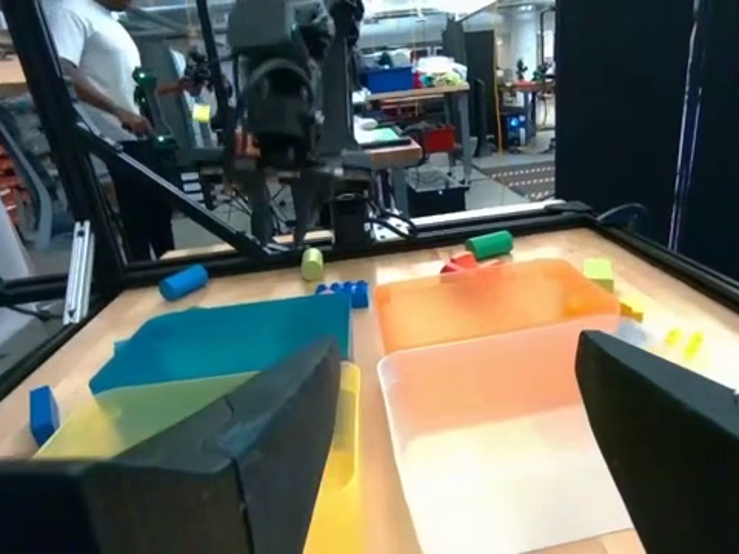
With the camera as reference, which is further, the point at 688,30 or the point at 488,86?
the point at 488,86

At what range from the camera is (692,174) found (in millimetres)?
2067

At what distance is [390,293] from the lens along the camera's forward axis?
48.1cm

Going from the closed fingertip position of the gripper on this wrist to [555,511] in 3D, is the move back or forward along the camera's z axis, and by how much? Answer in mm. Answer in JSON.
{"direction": "forward", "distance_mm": 167}

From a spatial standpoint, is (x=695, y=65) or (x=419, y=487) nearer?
(x=419, y=487)

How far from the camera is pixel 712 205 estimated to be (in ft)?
6.92

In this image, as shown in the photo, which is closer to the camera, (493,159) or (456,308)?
(456,308)

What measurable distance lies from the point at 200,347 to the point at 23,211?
3958mm

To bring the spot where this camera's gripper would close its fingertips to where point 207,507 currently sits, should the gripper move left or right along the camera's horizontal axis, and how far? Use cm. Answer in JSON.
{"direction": "left", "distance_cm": 3.5}

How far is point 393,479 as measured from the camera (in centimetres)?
31.9

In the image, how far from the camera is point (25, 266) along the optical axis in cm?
343.9

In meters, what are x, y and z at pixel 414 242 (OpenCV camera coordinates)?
(0.074, -0.055, 0.801)

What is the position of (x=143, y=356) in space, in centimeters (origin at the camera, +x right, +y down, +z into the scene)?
(-19.1, 6.8, 44.1)

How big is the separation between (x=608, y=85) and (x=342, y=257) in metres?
1.75

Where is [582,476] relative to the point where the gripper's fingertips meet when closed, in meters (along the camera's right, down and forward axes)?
(0.111, 0.103, 0.187)

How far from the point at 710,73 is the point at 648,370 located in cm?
239.9

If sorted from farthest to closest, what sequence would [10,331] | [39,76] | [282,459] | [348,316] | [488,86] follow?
1. [488,86]
2. [10,331]
3. [39,76]
4. [348,316]
5. [282,459]

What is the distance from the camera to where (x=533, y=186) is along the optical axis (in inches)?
147.91

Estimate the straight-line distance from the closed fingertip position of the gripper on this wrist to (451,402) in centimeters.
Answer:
25.5

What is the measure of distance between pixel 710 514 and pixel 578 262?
24.51 inches

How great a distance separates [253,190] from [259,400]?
45.7 cm

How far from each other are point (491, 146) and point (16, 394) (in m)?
4.79

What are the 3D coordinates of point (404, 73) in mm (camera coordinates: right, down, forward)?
(281, -1623, 3982)

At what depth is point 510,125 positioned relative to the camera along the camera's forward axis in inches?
186.17

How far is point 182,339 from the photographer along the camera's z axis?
47.1 centimetres

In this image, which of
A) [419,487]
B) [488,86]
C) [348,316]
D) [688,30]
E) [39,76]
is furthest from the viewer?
[488,86]

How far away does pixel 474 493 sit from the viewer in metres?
0.30
